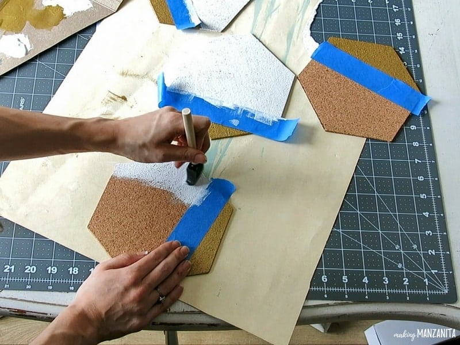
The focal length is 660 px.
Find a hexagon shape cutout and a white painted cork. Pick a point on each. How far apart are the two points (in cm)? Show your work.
Hexagon shape cutout: pixel (153, 211), depth ≈ 89.6 cm
White painted cork: pixel (232, 75), depth ≈ 98.5 cm
Gap in the image plane ≈ 22.7 cm
Depth gap = 98.5 - 89.6 = 8.9 cm
Distance = √(gap in the image plane² + depth gap²) = √(22.7² + 8.9²) = 24.4 cm
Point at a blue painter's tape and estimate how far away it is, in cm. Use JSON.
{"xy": [226, 114], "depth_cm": 95.9}
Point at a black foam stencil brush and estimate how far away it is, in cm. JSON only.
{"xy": [192, 144], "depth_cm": 87.0}
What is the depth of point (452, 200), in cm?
93.2
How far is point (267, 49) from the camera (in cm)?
101.0
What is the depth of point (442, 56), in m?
1.024
